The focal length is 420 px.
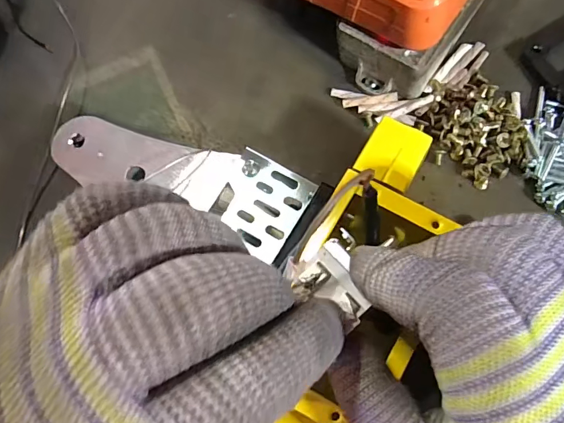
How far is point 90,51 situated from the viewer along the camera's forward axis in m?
0.270

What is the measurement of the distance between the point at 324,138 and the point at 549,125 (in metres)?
0.122

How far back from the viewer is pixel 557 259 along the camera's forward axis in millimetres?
116

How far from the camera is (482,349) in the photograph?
0.301 ft

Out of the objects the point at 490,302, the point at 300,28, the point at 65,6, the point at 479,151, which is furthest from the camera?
the point at 65,6

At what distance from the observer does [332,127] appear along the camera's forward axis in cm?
23.2

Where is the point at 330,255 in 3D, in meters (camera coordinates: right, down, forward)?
(0.019, 0.016, 0.151)

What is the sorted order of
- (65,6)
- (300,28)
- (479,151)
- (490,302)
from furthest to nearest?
1. (65,6)
2. (300,28)
3. (479,151)
4. (490,302)

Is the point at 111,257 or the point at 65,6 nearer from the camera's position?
the point at 111,257

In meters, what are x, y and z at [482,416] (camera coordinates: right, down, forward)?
(0.047, 0.048, 0.090)

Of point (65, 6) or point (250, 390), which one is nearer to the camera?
point (250, 390)

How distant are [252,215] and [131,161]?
0.066 meters

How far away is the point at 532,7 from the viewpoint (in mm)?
232

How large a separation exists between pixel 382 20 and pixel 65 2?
20.1cm

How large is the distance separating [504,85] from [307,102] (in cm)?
11.1

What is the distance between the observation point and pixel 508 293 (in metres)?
0.106

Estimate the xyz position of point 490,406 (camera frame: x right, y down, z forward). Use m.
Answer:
(0.048, 0.045, 0.090)

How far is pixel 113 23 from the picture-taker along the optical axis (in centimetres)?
27.6

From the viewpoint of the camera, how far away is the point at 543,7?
0.231m

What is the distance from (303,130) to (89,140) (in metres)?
0.106

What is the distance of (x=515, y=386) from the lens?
89mm

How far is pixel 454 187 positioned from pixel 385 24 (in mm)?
90

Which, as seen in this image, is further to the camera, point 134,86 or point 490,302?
point 134,86
